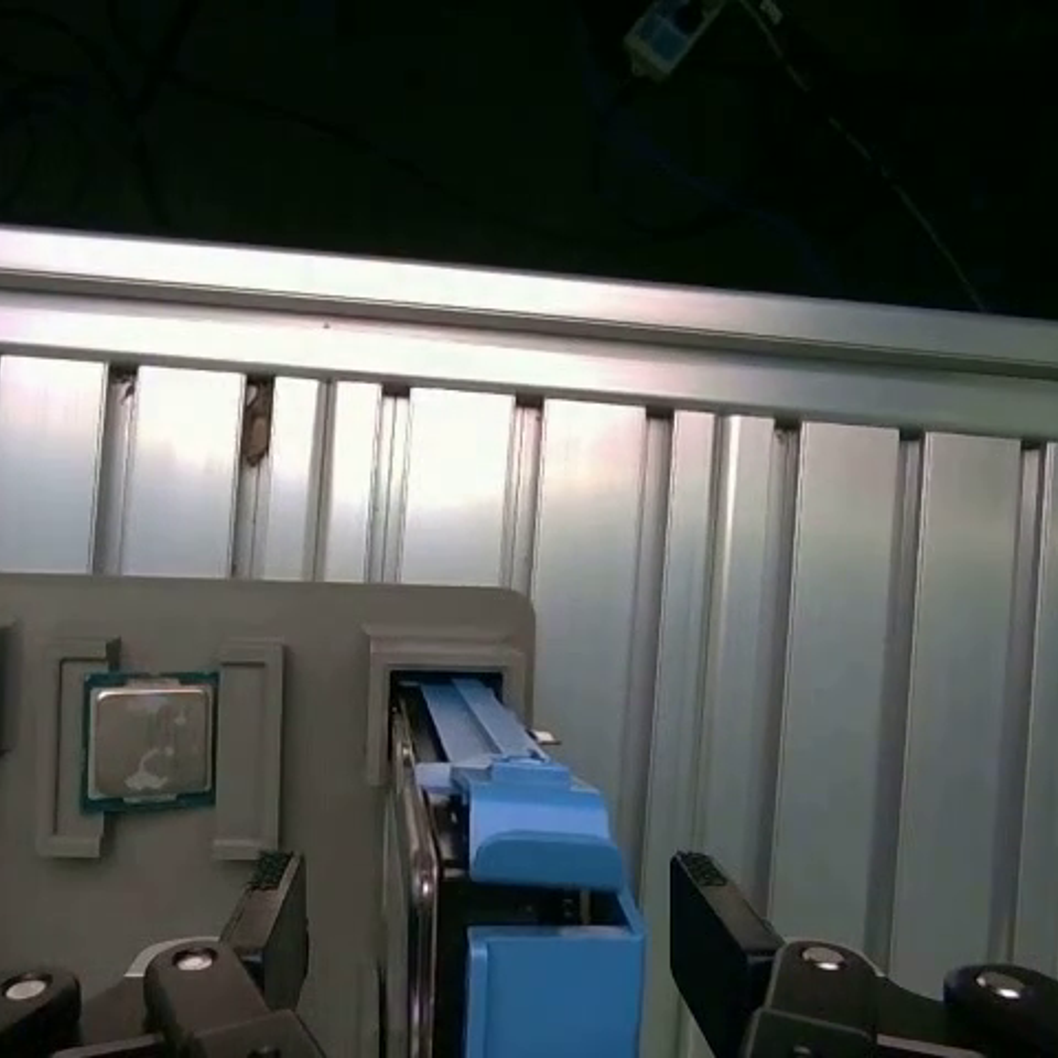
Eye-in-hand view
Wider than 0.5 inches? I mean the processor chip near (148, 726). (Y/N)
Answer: Y
